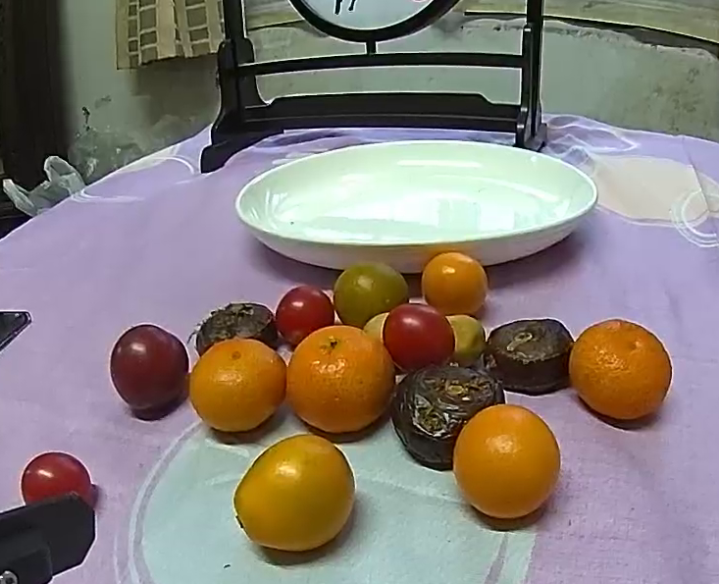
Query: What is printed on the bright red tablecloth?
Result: The tablecloth is light purple rather than bright red, and it bears pale rounded shapes and curved lines.
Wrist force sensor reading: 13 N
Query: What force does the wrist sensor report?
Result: 13 N
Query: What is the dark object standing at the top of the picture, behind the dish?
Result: A black display stand
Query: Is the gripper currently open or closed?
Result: It appears to be open.
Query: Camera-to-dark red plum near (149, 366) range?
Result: 10.4 inches
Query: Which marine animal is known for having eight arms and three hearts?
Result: The octopus
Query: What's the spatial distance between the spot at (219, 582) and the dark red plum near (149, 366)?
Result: 4.5 inches
